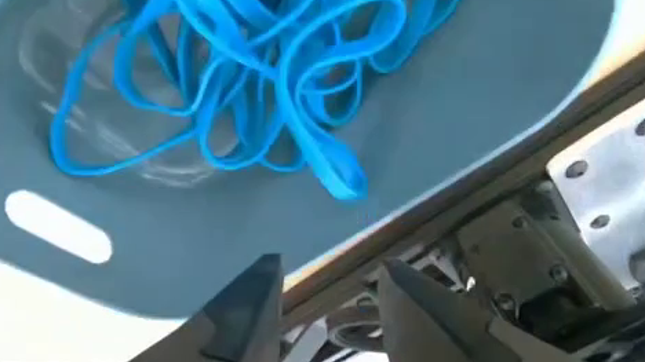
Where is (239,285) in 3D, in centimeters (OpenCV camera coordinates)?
(-1.6, 2.0, 8.4)

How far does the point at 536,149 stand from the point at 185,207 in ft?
0.497

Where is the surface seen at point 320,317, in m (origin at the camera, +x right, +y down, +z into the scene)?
(-0.001, 0.071, 0.231)

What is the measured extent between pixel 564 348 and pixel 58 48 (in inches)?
7.97

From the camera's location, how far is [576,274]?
0.169 meters

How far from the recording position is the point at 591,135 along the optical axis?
0.193 meters

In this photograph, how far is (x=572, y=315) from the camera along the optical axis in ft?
0.559

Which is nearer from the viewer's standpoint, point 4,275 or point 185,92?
point 185,92

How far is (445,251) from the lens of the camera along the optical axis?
0.223m

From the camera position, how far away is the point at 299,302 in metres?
0.238

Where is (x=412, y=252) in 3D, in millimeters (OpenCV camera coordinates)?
(44, 35, 222)

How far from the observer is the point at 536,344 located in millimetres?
67

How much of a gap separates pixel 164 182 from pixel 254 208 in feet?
0.127

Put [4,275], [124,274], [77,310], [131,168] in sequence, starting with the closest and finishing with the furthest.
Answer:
[124,274] → [131,168] → [4,275] → [77,310]

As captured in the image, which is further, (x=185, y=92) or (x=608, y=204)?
(x=608, y=204)

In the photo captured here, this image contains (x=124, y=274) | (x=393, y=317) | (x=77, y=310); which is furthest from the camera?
(x=77, y=310)

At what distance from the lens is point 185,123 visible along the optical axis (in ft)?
0.515

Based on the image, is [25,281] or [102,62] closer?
[102,62]

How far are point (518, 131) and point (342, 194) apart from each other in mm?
51

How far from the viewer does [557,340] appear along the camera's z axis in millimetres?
171

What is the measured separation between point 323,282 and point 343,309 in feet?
0.056

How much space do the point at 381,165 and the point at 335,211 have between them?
0.066 ft

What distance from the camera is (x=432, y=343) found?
0.252 ft
